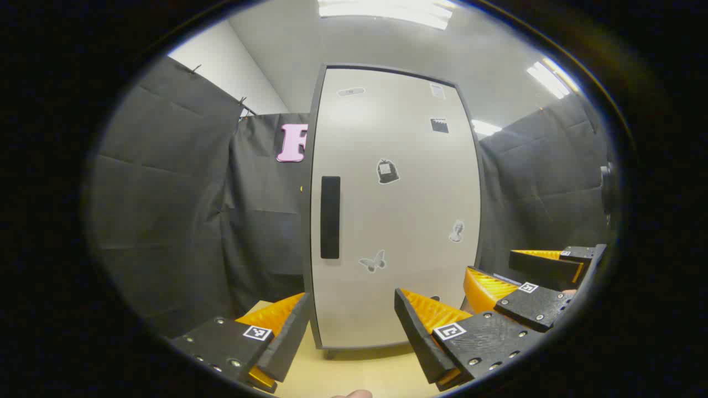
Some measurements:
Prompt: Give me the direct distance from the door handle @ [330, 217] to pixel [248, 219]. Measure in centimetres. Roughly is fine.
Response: 81 cm

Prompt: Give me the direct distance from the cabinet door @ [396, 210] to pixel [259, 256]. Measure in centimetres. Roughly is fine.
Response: 87 cm

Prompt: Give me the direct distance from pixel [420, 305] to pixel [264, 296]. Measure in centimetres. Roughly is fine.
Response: 109 cm

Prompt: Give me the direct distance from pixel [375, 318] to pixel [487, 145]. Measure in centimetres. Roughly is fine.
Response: 123 cm

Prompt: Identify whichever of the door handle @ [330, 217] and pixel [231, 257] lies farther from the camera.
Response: Pixel [231, 257]

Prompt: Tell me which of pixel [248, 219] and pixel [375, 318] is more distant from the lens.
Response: Pixel [248, 219]

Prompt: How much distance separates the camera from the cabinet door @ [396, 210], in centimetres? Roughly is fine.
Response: 31 cm

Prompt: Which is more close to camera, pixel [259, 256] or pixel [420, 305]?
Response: Pixel [420, 305]

